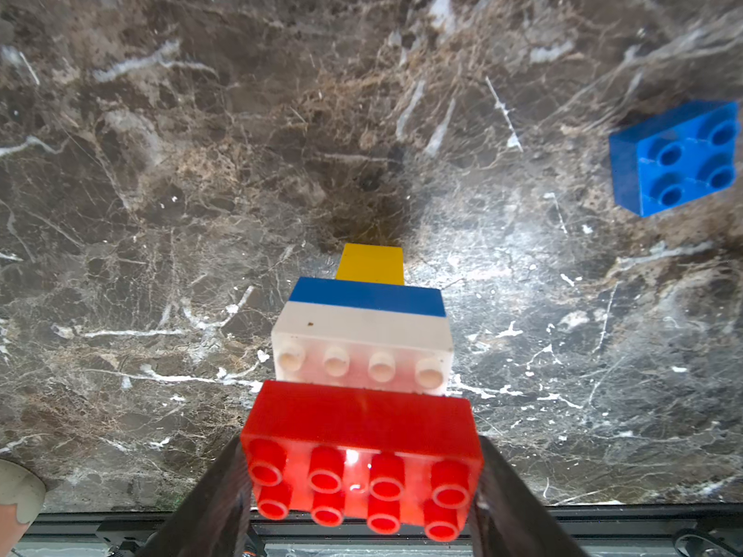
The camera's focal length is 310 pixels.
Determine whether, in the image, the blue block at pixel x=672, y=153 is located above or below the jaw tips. Above
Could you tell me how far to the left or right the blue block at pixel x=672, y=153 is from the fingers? Right by 121 mm
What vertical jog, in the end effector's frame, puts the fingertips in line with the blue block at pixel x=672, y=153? Up by 74 mm
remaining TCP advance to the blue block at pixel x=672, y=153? 66 mm
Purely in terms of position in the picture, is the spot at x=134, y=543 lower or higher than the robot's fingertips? Lower
